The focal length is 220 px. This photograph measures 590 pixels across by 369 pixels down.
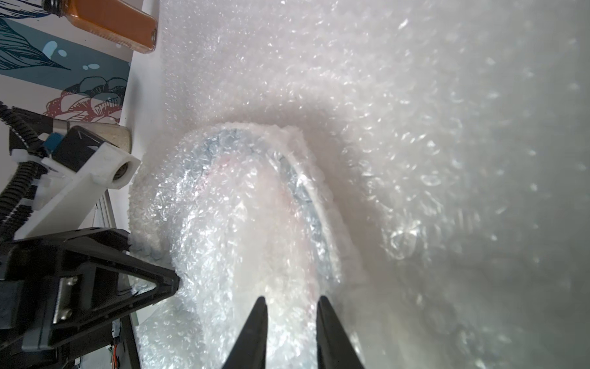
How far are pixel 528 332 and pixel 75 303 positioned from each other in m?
0.247

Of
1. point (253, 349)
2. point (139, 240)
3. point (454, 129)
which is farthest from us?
point (139, 240)

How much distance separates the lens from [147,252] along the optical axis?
200 mm

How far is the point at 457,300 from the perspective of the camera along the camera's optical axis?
0.287 ft

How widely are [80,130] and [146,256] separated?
4.35 inches

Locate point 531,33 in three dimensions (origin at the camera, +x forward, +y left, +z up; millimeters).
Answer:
(75, -80, 47)

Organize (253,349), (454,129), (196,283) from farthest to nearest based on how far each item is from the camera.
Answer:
(196,283)
(454,129)
(253,349)

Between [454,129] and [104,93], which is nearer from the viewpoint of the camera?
[454,129]

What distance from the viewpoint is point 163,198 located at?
0.204 m

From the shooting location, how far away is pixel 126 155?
0.628 ft

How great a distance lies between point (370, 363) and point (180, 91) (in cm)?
28.9

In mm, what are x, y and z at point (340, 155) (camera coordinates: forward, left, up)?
(118, -24, 15)

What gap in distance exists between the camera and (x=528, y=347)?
75 mm

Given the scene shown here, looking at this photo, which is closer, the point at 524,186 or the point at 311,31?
the point at 524,186

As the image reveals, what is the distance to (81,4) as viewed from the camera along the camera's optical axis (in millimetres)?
251

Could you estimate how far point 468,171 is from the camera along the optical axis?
8.5 centimetres

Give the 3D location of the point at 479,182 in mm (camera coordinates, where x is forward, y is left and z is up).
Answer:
(83, -69, 1)

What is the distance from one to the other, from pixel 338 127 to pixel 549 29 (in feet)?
0.253

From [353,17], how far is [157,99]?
11.40 inches

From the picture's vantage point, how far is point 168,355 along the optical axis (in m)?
0.189

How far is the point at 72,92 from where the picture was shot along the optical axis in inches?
16.33

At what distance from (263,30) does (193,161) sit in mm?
108

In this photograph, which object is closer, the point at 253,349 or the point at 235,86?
the point at 253,349
